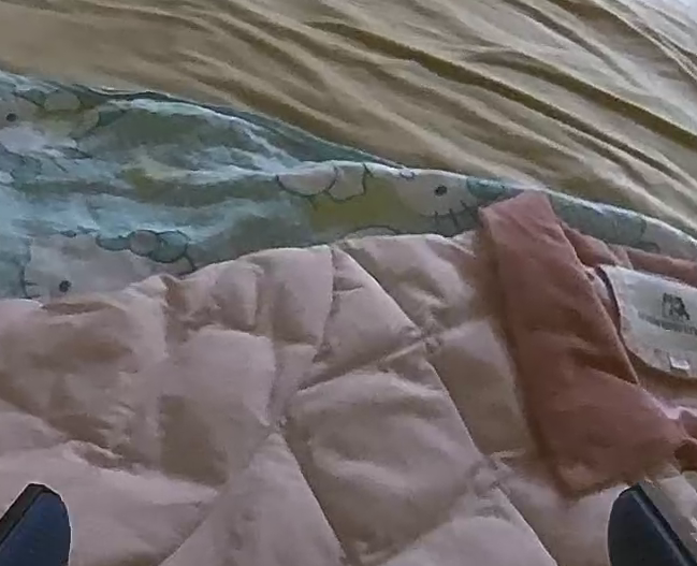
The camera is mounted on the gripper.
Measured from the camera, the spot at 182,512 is 9 inches away.
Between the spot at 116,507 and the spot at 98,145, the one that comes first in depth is the spot at 116,507.
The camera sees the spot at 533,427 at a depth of 11 inches.
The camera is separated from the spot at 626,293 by 14 inches.
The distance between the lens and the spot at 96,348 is 10 inches.
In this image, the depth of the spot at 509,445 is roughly 11 inches.
